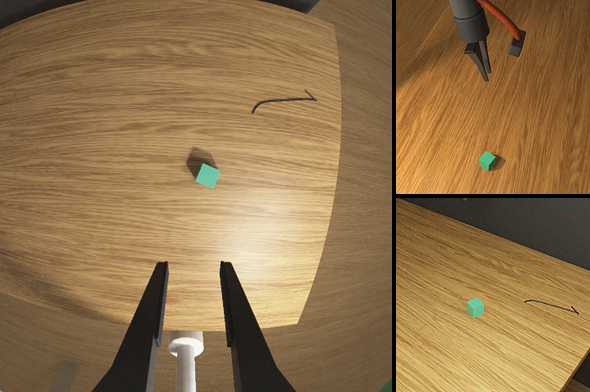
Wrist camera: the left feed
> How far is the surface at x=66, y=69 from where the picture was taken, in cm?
32.9 cm
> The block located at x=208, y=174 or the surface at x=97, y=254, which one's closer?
The block located at x=208, y=174
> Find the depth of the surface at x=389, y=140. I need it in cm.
104.2 cm
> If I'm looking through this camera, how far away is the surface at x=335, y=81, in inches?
13.9 in
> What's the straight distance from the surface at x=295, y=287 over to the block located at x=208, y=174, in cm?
34.4 cm
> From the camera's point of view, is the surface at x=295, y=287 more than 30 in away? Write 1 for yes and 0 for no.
0
